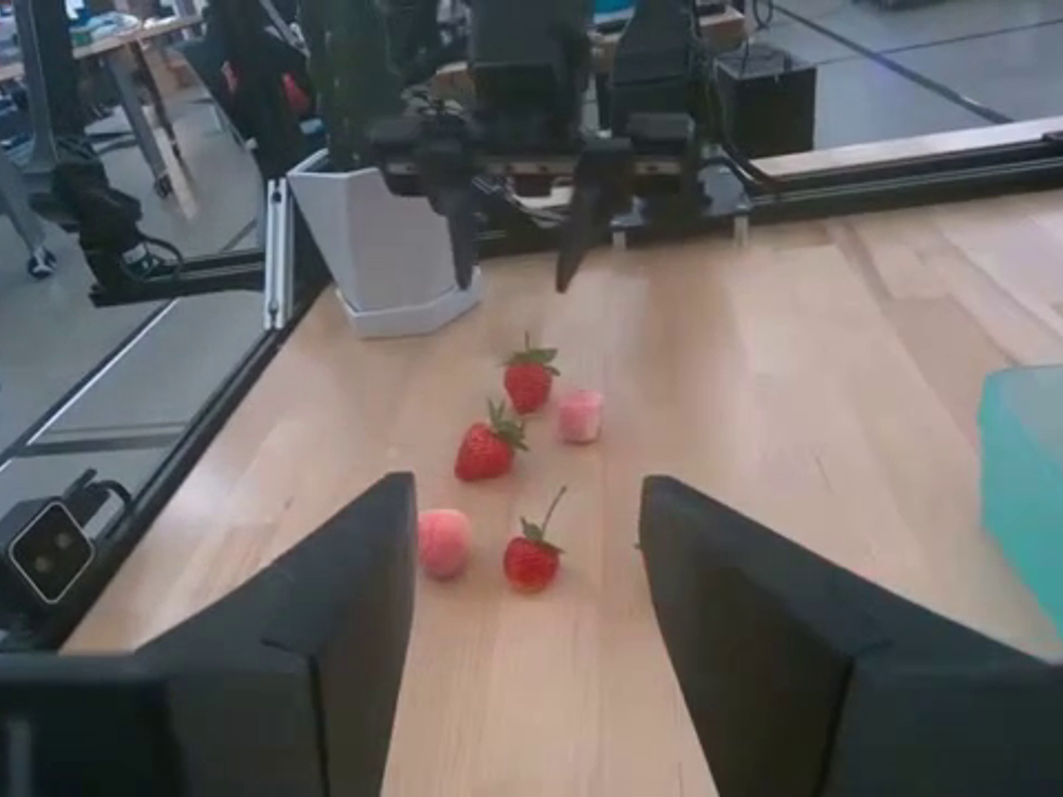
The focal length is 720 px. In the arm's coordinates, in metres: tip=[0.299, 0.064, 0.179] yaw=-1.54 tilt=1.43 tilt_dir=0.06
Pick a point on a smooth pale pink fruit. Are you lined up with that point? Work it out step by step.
Smooth pale pink fruit: pixel (444, 528)
Going straight down, the gripper lands: below the image
Offset right in the image ≈ -0.056 m
Offset up in the image ≈ 0.198 m
Image right, in the arm's axes = (cos(yaw), sin(yaw)) = (cos(-1.54), sin(-1.54)) = (0.031, -1.000)
Image up, in the arm's axes = (-sin(yaw), cos(yaw)) = (1.000, 0.031)
Move = offset right × image right + offset up × image up = -0.056 × (0.031, -1.000) + 0.198 × (1.000, 0.031) = (0.196, 0.062) m
Target = tip + move = (0.299, 0.064) + (0.196, 0.062) = (0.495, 0.126) m
Length of the move = √(0.196² + 0.062²) = 0.206 m
Lined up (within 0.02 m)? 0.206 ≥ 0.02, so no
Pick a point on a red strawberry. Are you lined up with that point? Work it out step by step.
Red strawberry: pixel (494, 439)
Going straight down, the gripper lands: below the image
Offset right in the image ≈ -0.028 m
Offset up in the image ≈ 0.271 m
Image right, in the arm's axes = (cos(yaw), sin(yaw)) = (cos(-1.54), sin(-1.54)) = (0.031, -1.000)
Image up, in the arm's axes = (-sin(yaw), cos(yaw)) = (1.000, 0.031)
Move = offset right × image right + offset up × image up = -0.028 × (0.031, -1.000) + 0.271 × (1.000, 0.031) = (0.270, 0.036) m
Target = tip + move = (0.299, 0.064) + (0.270, 0.036) = (0.569, 0.100) m
Length of the move = √(0.270² + 0.036²) = 0.272 m
Lined up (within 0.02 m)? 0.272 ≥ 0.02, so no
